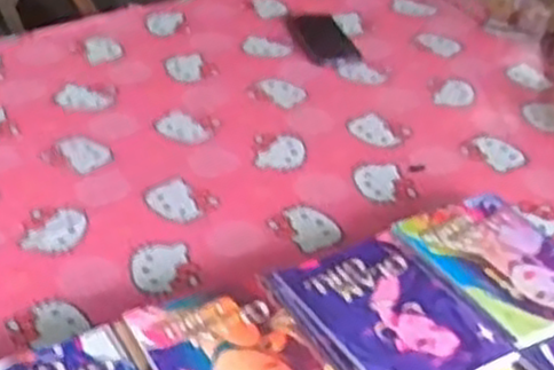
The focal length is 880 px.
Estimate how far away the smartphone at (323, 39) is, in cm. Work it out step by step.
Edge pixels: (286, 19), (361, 59)
Actual span parallel to the image plane ≈ 13.5 cm
Apparent span = √((361 - 286)² + (59 - 19)²) = 85 px
Depth = focal length × actual span / apparent span = 880 × 13.5 / 85 = 139.8 cm
